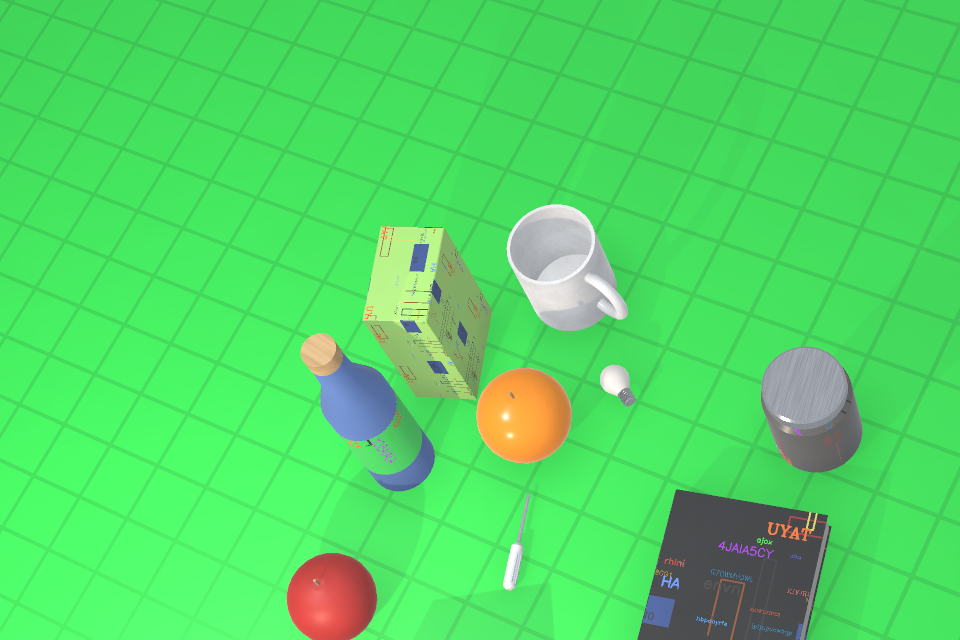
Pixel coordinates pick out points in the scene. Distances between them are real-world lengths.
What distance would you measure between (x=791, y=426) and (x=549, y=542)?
0.806 ft

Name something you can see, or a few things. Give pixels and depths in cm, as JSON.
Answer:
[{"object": "bulb", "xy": [617, 383], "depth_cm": 183.4}, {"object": "jar", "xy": [811, 409], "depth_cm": 168.6}]

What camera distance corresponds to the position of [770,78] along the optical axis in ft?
6.42

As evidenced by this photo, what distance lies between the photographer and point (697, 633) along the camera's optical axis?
1.71 meters

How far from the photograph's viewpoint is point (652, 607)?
173.1cm

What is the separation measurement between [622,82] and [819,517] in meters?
0.49

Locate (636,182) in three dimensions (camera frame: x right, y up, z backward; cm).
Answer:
(14.4, 12.7, -194.5)

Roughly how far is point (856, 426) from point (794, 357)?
8.5 cm

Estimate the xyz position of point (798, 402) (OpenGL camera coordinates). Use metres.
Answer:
(0.256, -0.066, -1.692)

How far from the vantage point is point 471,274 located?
6.110ft

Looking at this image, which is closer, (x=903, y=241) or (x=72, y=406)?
(x=903, y=241)

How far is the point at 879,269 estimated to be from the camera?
1.84 m

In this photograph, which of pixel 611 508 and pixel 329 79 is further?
pixel 329 79

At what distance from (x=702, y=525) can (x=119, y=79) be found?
806mm

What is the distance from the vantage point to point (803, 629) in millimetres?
1704

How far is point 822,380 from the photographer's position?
169.5 cm

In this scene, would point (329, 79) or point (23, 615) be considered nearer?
point (23, 615)

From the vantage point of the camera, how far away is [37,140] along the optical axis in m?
2.15
